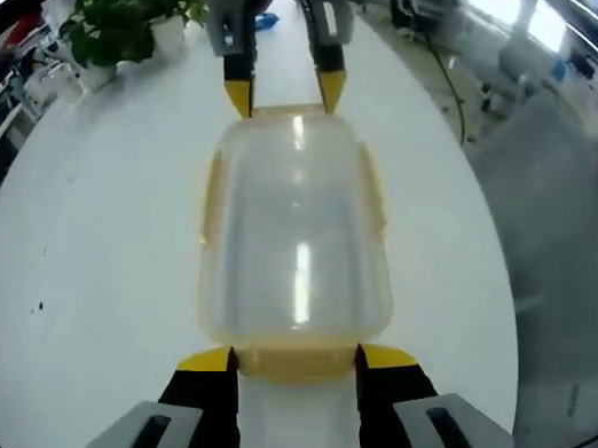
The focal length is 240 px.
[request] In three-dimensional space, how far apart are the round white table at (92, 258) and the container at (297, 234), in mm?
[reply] 241 mm
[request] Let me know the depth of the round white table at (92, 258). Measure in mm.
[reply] 204 mm
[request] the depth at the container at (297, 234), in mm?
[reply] 179 mm
